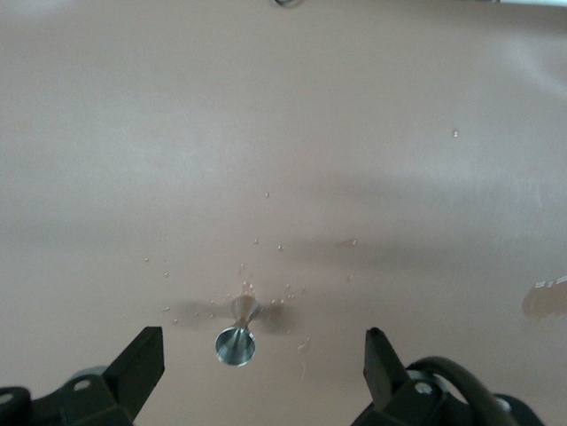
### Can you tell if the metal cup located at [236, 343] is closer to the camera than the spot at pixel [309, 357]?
Yes

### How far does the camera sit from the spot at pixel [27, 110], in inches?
~18.8in

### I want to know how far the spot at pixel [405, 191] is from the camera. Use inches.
~19.7in

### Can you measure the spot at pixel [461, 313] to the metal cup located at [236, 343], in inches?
~13.8in

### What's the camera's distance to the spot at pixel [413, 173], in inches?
~19.6in

